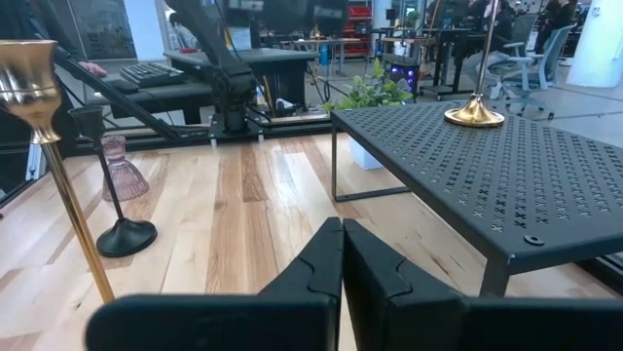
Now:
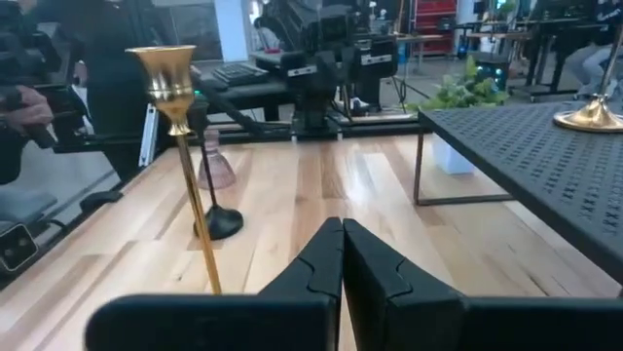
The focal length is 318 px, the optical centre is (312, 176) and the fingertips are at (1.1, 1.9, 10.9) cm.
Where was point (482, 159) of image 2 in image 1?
[384, 154]
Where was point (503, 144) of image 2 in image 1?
[402, 140]
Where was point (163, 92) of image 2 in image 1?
[14, 93]
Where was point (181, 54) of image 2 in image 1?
[34, 49]
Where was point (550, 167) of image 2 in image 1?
[439, 159]
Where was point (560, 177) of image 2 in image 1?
[446, 168]
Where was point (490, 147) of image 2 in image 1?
[391, 143]
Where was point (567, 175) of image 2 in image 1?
[451, 166]
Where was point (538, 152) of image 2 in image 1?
[430, 146]
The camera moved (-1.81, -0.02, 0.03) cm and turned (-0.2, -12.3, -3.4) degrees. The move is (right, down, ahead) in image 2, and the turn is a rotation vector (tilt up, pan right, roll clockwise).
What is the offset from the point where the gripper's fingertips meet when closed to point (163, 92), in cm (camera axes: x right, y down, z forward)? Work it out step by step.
Match in image 1: (14, 93)
Lens distortion: small
With the camera's turn undone = (14, 93) rotated by (0.2, 12.3, 3.4) degrees = (126, 91)
Disparity in x = 126 − 163 = -37 px
Pixels from centre = 126 − 312 = -186 px
Depth = (focal length × move right − pixels from centre × move ahead) ÷ disparity = (318 × (-1.81) − (-186) × 0.03) ÷ (-37) = (-575.58 − (-5.58)) ÷ (-37) = -570 ÷ (-37) = 15.4 cm
Right of the camera = (x − centre x) × depth ÷ focal length = (163 − 312) × 15.4 ÷ 318 = -7.2 cm
Down from the camera = (y − centre y) × depth ÷ focal length = (92 − 176) × 15.4 ÷ 318 = -4.1 cm
From the fingertips = (right, down, depth) − fingertips = (-7.2, -4.1, 15.4) − (1.1, 1.9, 10.9) = (-8.3, -6.0, 4.5) cm
Between the fingers? no
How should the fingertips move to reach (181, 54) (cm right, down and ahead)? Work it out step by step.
Match in image 1: (34, 49)
Lens distortion: small
With the camera's turn undone = (34, 49) rotated by (0.2, 12.3, 3.4) degrees = (143, 53)
Disparity in x = 143 − 181 = -38 px
Pixels from centre = 143 − 312 = -169 px
Depth = (focal length × move right − pixels from centre × move ahead) ÷ disparity = (318 × (-1.81) − (-169) × 0.03) ÷ (-38) = (-575.58 − (-5.07)) ÷ (-38) = -570.51 ÷ (-38) = 15.0 cm
Right of the camera = (x − centre x) × depth ÷ focal length = (181 − 312) × 15.0 ÷ 318 = -6.2 cm
Down from the camera = (y − centre y) × depth ÷ focal length = (54 − 176) × 15.0 ÷ 318 = -5.8 cm
From the fingertips = (right, down, depth) − fingertips = (-6.2, -5.8, 15.0) − (1.1, 1.9, 10.9) = (-7.3, -7.7, 4.1) cm
Between the fingers? no
